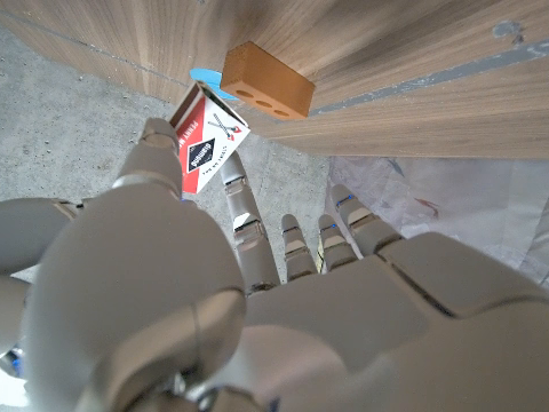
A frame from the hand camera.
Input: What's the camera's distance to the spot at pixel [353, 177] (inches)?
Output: 26
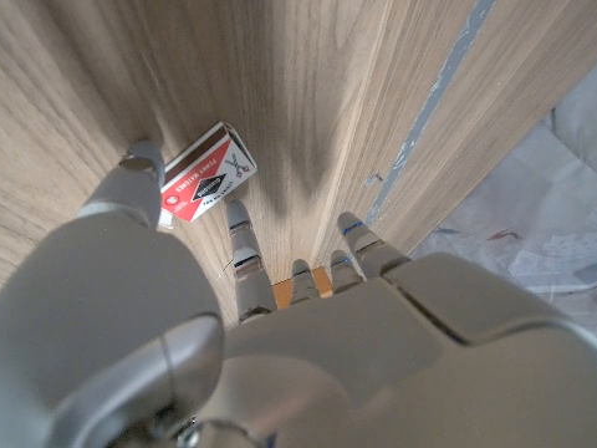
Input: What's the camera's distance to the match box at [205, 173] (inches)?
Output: 6
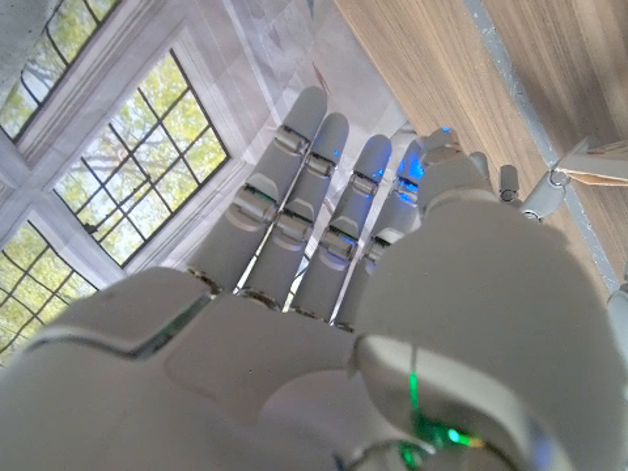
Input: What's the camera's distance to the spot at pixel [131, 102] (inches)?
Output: 18
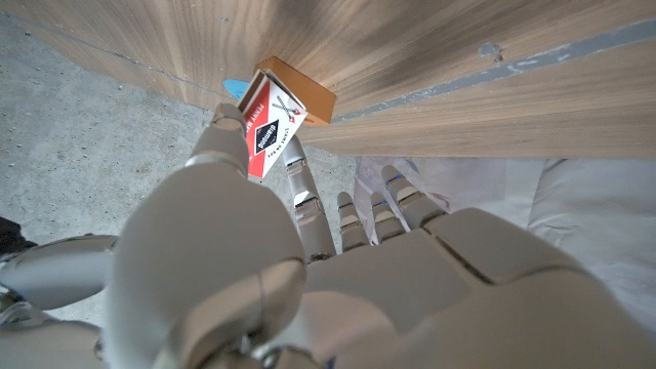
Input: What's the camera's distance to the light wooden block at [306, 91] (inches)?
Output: 11
